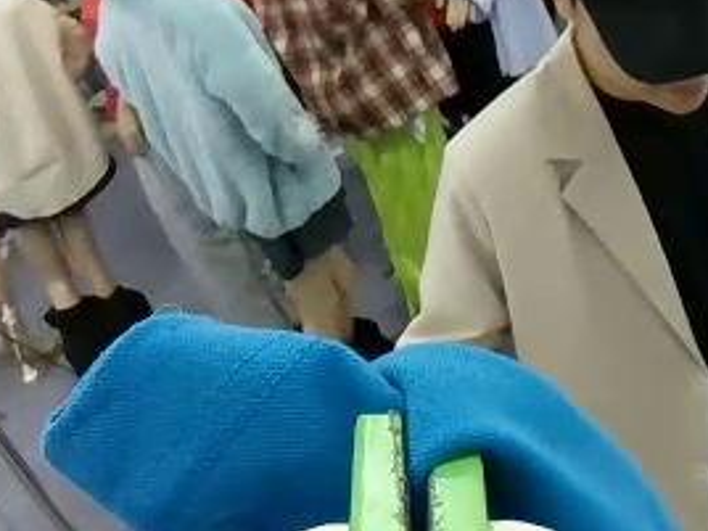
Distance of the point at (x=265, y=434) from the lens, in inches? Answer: approximately 5.7in
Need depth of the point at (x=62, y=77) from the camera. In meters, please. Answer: approximately 2.806m
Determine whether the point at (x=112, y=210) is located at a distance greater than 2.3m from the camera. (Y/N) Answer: Y
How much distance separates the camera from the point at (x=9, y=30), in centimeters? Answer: approximately 264.9cm
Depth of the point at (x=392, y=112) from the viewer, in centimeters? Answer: approximately 230.8cm
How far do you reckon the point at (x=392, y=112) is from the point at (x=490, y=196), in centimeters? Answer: approximately 144.0cm
